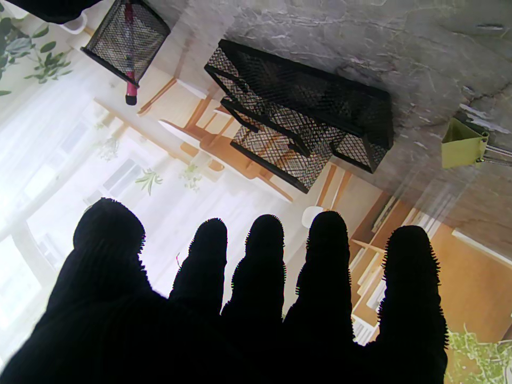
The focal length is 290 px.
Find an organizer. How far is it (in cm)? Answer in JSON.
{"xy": [303, 125], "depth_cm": 28.8}
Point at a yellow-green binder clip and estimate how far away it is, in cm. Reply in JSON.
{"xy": [464, 150], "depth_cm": 22.0}
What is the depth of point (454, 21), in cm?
14.3
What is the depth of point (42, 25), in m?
0.910
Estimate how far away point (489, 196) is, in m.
0.299
